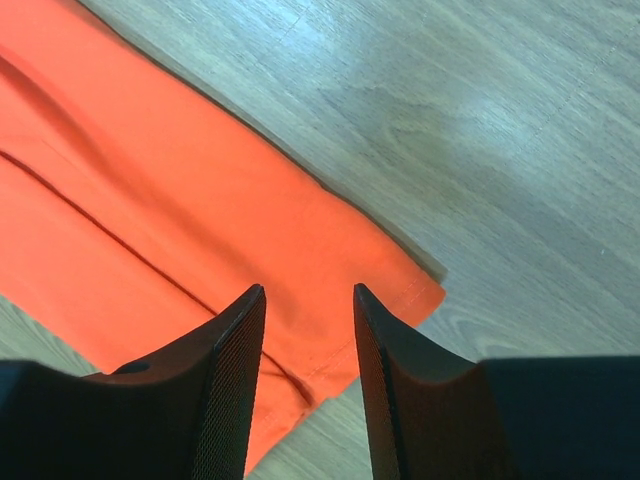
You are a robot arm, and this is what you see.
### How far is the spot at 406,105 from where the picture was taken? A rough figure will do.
About 0.19 meters.

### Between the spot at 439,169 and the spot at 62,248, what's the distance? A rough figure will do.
Straight line: 0.26 meters.

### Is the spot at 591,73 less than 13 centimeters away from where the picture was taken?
No

